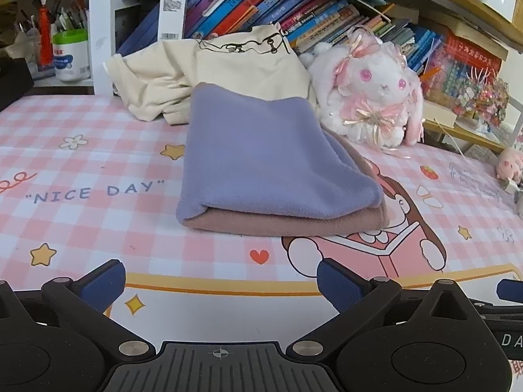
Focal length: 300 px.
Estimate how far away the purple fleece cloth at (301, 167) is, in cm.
27.9
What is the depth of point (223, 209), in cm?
25.0
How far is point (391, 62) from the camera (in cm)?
35.5
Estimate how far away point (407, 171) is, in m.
0.39
